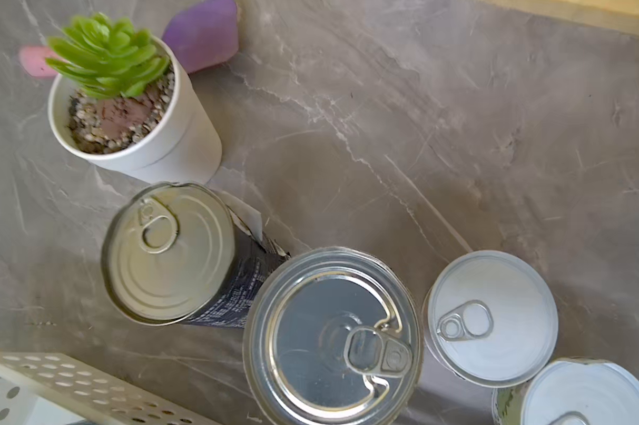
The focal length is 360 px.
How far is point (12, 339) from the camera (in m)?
0.299
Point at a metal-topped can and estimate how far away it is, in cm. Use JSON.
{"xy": [332, 337], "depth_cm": 17.4}
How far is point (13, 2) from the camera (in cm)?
38.7
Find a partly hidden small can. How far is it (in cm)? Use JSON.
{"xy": [188, 264], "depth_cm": 19.0}
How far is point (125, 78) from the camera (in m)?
0.224
